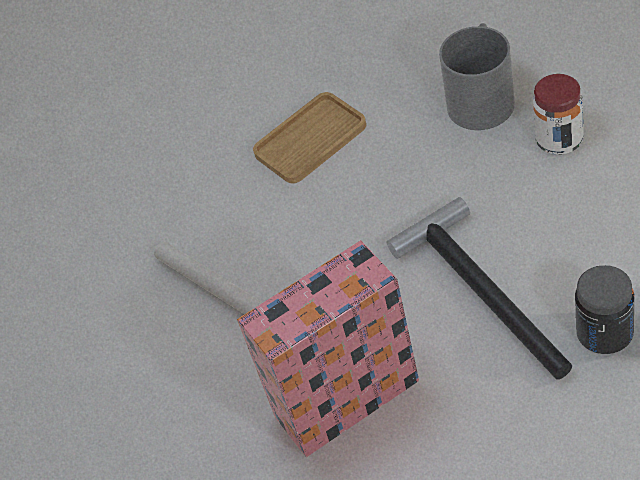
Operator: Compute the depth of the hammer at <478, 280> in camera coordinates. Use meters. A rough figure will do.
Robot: Depth: 1.6 m.
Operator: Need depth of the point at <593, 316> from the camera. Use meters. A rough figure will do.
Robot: Somewhere near 1.5 m.
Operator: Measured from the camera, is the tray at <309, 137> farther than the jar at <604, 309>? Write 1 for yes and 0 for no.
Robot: 1
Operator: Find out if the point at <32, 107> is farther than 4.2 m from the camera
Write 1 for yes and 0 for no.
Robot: 0
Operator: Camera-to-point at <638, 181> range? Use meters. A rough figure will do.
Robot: 1.7 m from the camera.
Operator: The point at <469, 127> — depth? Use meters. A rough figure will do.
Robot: Close to 1.8 m.
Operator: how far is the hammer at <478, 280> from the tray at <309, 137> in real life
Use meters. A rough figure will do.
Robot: My estimate is 0.4 m.
